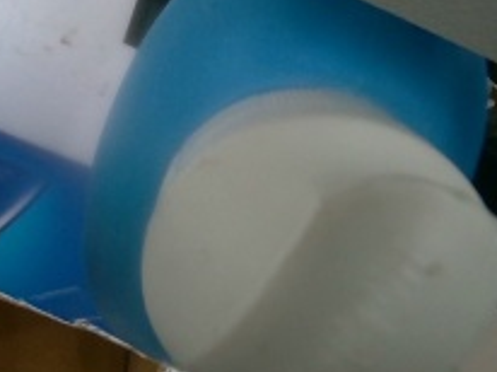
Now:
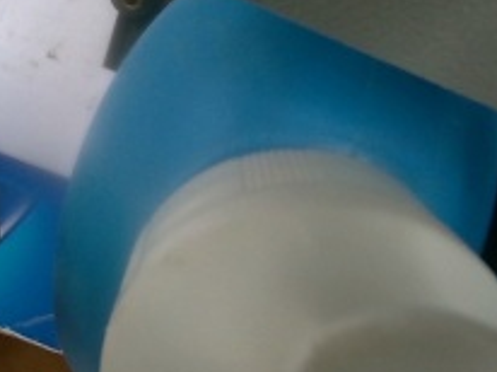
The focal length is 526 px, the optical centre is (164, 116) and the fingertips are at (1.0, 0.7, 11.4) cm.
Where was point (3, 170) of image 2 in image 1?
[18, 153]
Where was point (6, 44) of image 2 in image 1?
[20, 29]
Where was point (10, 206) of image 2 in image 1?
[17, 193]
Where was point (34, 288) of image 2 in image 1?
[48, 263]
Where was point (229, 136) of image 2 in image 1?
[250, 77]
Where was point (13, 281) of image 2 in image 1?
[27, 256]
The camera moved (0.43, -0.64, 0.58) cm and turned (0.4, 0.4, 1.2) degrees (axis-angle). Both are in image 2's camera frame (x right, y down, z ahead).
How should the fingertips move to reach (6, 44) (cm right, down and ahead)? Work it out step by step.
In image 1: (20, 29)
Lens distortion: small
Without the rotation = (20, 29) rotated by (-0.4, -0.4, -1.2) degrees = (14, 36)
Disparity in x = 14 - 6 = 8 px, too small to triangulate
Depth by eye ~ 35.0 cm
Right of the camera = (x - centre x) * depth / focal length = (6 - 164) * 35.0 / 526 = -10.5 cm
Down from the camera = (y - centre y) * depth / focal length = (44 - 116) * 35.0 / 526 = -4.8 cm
From the fingertips = (right, down, depth) - fingertips = (-10.5, -4.8, 35.0) - (1.0, 0.7, 11.4) = (-11.5, -5.5, 23.6) cm
Between the fingers? no
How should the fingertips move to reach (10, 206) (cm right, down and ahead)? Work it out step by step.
In image 1: (17, 193)
Lens distortion: small
Without the rotation = (17, 193) rotated by (-0.4, -0.4, -1.2) degrees = (15, 200)
Disparity in y = 200 - 206 = -6 px, too small to triangulate
Depth by eye ~ 30.8 cm
Right of the camera = (x - centre x) * depth / focal length = (10 - 164) * 30.8 / 526 = -9.0 cm
Down from the camera = (y - centre y) * depth / focal length = (206 - 116) * 30.8 / 526 = 5.3 cm
From the fingertips = (right, down, depth) - fingertips = (-9.0, 5.3, 30.8) - (1.0, 0.7, 11.4) = (-10.0, 4.6, 19.4) cm
Between the fingers? no
